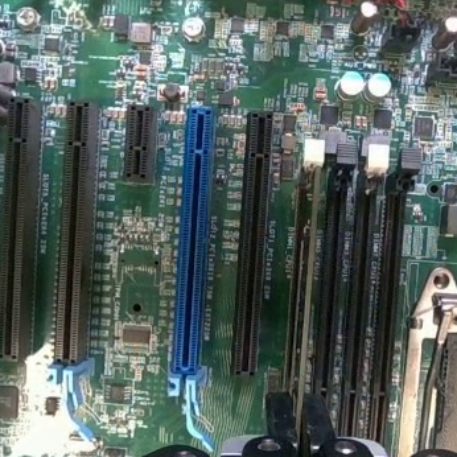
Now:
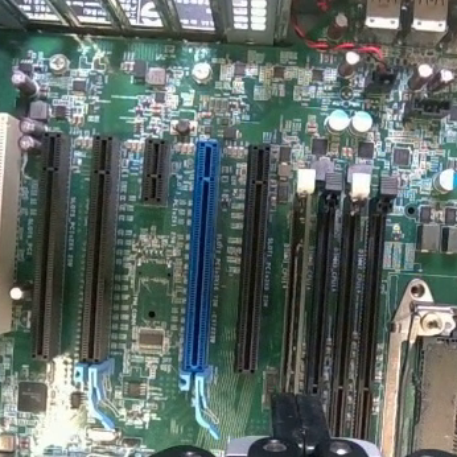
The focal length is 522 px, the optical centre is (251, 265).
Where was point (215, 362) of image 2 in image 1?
[210, 363]
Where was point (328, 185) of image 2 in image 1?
[339, 158]
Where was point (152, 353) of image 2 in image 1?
[138, 352]
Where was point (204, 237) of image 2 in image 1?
[196, 219]
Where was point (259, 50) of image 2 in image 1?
[259, 3]
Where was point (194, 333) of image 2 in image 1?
[185, 330]
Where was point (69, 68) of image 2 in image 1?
[39, 23]
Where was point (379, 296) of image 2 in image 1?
[397, 287]
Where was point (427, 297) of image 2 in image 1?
[452, 289]
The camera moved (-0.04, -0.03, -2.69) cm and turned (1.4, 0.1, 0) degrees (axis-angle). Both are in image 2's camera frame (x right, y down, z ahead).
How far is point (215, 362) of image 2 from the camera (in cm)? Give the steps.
In image 1: (210, 363)
Lens distortion: small
Corrected for the turn = (210, 363) rotated by (-1.4, -0.1, 0) degrees = (209, 376)
Parallax in y = 376 - 362 = 14 px
Pixels from centre = 376 - 265 = 111 px
Depth = (focal length * move down - pixels from centre * move ahead) / parallax = (522 * (-0.03) - 111 * (-2.69)) / 14 = (-15.66 - (-298.59)) / 14 = 282.93 / 14 = 20.2 cm
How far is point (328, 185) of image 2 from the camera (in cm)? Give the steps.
In image 1: (339, 158)
Lens distortion: small
Corrected for the turn = (339, 158) rotated by (-1.4, -0.1, 0) degrees = (338, 171)
Parallax in y = 171 - 185 = -14 px
Pixels from centre = 171 - 265 = -94 px
Depth = (focal length * move down - pixels from centre * move ahead) / parallax = (522 * (-0.03) - (-94) * (-2.69)) / (-14) = (-15.66 - 252.86) / (-14) = -268.52 / (-14) = 19.2 cm
